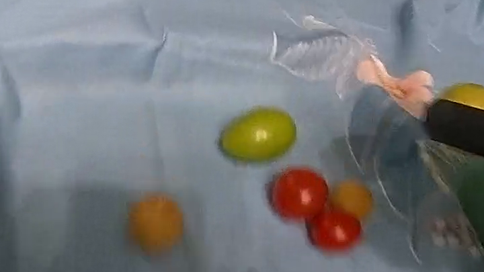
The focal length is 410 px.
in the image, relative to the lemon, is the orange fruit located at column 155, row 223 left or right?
left
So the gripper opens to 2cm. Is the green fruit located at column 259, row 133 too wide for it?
yep
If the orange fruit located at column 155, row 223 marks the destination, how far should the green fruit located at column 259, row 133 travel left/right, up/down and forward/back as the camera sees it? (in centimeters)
left 5.5cm, then down 4.5cm, then back 4.4cm
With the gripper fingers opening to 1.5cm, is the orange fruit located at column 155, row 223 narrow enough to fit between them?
nope
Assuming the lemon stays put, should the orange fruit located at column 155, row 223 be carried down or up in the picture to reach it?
up
